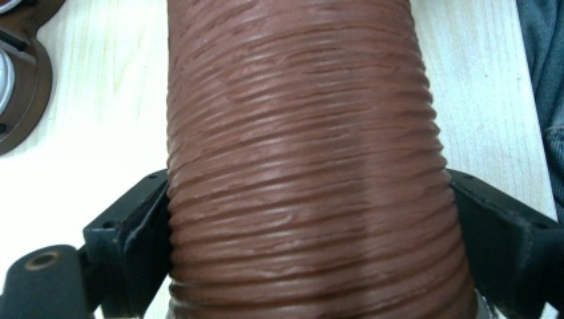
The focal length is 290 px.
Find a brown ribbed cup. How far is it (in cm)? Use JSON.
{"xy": [314, 218], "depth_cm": 5.2}
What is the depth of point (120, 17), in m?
0.218
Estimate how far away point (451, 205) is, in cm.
6.5
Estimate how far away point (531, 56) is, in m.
0.200
